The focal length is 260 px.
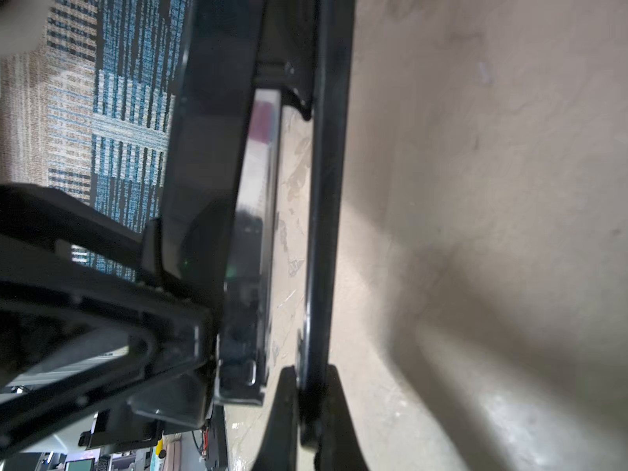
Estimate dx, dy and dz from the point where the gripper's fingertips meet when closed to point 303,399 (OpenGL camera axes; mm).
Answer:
(0, 3, 14)

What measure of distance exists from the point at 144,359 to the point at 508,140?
0.13 meters

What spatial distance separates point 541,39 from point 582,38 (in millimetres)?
11

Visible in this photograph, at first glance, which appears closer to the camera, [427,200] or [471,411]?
[471,411]

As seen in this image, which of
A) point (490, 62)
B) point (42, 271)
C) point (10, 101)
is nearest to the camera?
point (42, 271)

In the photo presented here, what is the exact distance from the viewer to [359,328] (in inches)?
5.32

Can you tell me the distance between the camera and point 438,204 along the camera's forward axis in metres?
0.10

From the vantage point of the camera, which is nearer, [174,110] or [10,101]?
[174,110]

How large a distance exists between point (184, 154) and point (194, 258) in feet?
0.10

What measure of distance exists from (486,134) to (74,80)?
1.990ft

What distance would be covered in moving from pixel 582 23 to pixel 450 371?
101 millimetres

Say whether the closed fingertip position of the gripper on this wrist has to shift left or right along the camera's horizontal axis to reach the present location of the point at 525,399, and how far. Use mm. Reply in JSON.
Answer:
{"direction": "right", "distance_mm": 60}

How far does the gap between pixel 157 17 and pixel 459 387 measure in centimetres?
60.9

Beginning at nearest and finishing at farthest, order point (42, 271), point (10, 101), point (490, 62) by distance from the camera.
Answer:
point (42, 271)
point (490, 62)
point (10, 101)

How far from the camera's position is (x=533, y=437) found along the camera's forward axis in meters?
0.07

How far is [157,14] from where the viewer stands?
1.427ft

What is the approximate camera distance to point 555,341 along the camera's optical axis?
0.07 m

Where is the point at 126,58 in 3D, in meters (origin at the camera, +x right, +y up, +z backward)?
(-0.322, 0.285, -0.443)

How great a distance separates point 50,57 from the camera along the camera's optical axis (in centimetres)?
40.8

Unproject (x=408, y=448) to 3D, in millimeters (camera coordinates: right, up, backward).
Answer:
(36, -76, -102)

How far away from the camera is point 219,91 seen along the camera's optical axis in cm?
7.5

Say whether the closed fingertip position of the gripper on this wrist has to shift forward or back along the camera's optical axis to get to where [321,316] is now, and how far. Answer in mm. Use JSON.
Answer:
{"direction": "back", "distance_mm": 18}

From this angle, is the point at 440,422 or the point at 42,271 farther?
the point at 440,422

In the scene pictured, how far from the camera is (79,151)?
1.543ft

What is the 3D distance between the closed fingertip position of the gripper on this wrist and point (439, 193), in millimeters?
83

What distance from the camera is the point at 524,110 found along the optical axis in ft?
0.27

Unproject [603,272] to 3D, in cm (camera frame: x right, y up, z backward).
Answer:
(6.7, -0.8, -6.3)
